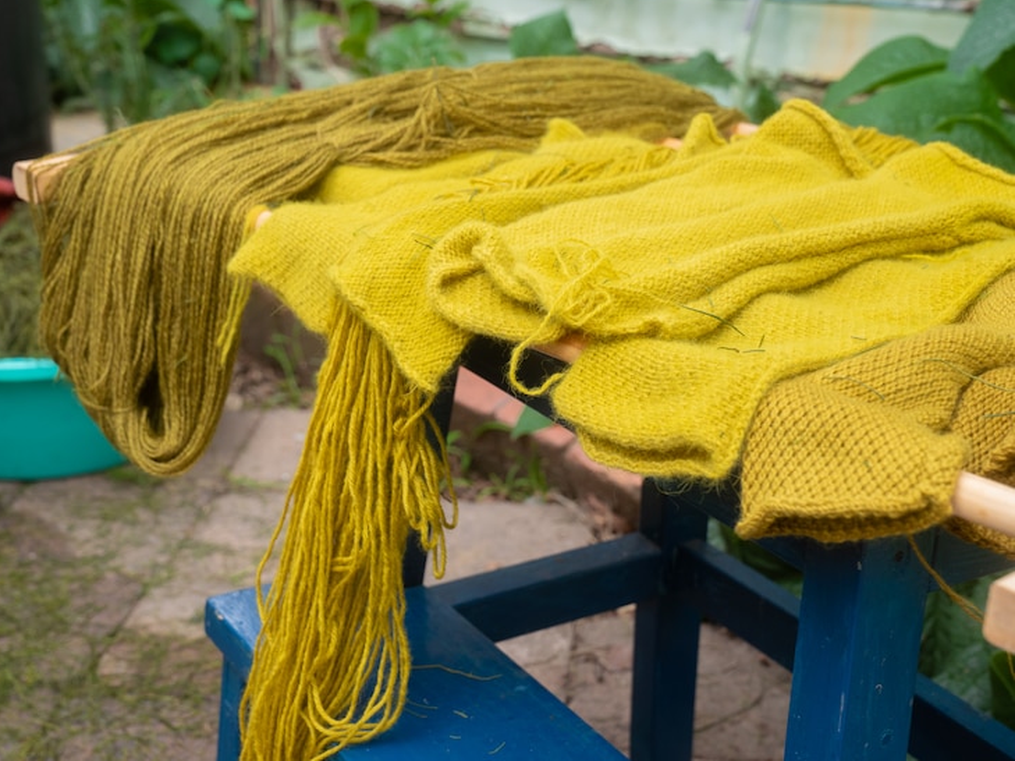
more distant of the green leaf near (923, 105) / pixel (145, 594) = pixel (145, 594)
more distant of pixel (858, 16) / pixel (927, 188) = pixel (858, 16)
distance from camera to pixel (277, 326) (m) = 3.04
